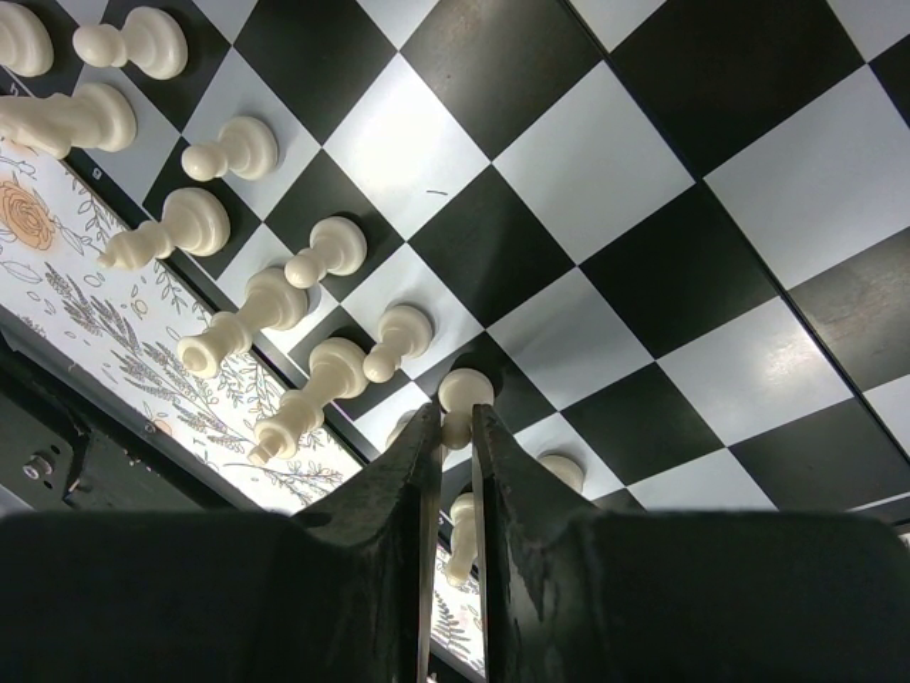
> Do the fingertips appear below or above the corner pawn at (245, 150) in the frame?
The fingertips appear below the corner pawn at (245, 150) in the frame.
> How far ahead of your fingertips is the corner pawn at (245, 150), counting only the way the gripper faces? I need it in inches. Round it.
2 inches or so.
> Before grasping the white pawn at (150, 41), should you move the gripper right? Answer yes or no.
no
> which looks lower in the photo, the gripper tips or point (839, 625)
Point (839, 625) is lower in the photo.
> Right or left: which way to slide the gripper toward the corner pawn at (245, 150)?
Left, I think.
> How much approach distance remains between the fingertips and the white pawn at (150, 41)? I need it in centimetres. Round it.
The white pawn at (150, 41) is 6 centimetres ahead.
